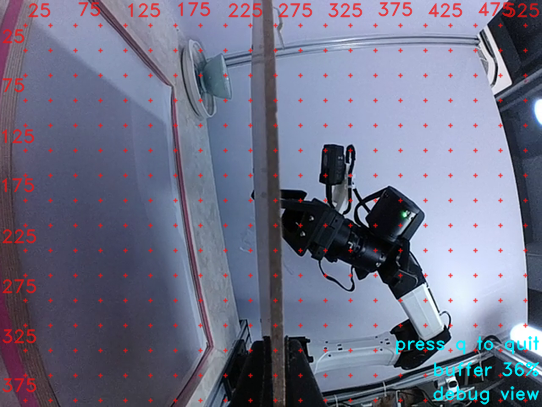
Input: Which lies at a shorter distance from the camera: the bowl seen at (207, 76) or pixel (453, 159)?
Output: The bowl seen at (207, 76).
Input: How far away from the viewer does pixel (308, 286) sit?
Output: 77.7 cm.
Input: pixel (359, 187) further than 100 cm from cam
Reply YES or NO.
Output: NO.
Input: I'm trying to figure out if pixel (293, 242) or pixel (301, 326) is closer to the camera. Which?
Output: Pixel (293, 242).
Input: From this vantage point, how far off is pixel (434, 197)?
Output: 77.3 cm.
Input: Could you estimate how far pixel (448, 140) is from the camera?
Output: 77.9 cm.
